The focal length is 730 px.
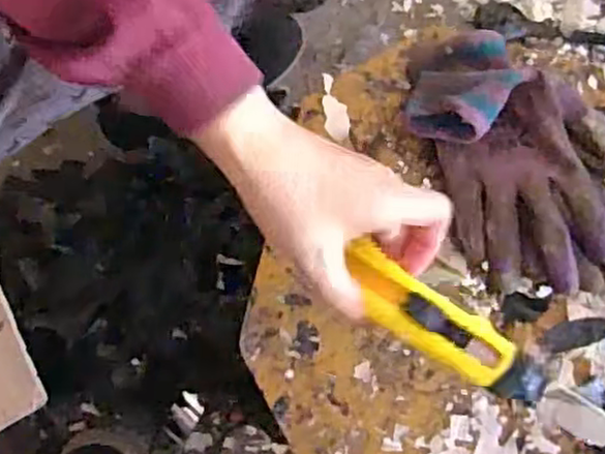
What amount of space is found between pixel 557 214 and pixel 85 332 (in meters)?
0.472

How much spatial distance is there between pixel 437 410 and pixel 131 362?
1.153ft

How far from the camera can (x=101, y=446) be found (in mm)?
763

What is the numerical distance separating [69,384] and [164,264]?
6.14 inches

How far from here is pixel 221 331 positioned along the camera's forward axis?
733 millimetres

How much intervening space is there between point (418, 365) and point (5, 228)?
0.476 meters

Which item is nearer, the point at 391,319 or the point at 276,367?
the point at 391,319

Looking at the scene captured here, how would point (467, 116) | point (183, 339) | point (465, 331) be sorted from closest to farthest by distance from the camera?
point (465, 331) → point (467, 116) → point (183, 339)

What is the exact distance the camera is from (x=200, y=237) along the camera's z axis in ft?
2.453

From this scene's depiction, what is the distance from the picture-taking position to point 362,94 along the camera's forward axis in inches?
21.84

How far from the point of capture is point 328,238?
1.143 ft

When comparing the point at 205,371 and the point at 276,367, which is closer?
the point at 276,367

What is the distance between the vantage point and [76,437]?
76.0 centimetres

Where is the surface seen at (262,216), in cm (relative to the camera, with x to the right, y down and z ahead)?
(-1.9, -0.5, 34.7)

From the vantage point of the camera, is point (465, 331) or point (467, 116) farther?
point (467, 116)

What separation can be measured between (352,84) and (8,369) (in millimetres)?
325

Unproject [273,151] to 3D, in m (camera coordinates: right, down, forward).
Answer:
(-0.014, -0.035, 0.334)

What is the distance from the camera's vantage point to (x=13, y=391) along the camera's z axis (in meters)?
0.509

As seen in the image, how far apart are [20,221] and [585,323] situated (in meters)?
0.565

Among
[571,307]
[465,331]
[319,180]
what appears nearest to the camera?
[319,180]

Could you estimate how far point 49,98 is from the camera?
18.89 inches

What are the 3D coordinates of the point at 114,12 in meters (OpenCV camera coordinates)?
(-0.077, -0.087, 0.288)

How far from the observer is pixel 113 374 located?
751 mm
